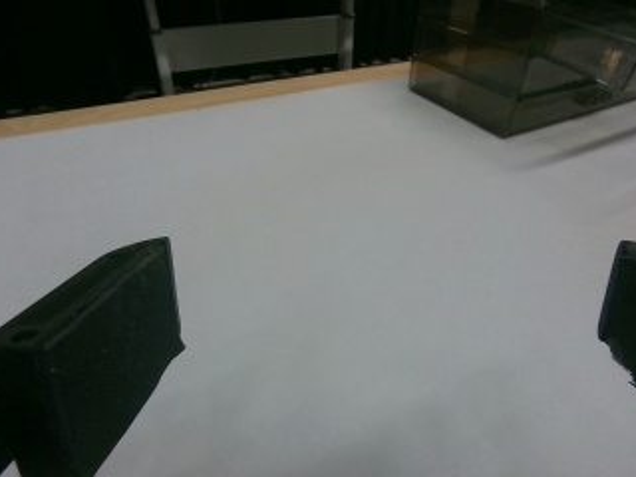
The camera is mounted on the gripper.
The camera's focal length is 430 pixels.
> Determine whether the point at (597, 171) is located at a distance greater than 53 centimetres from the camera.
no
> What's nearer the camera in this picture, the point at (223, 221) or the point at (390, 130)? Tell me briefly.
It looks like the point at (223, 221) is nearer.
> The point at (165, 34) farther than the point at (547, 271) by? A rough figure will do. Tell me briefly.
That's about 138 centimetres.
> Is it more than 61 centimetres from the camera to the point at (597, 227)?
no
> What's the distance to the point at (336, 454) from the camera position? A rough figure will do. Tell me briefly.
Depth: 15 centimetres.
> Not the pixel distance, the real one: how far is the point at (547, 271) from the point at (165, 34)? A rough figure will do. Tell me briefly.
Roughly 172 centimetres in a straight line.
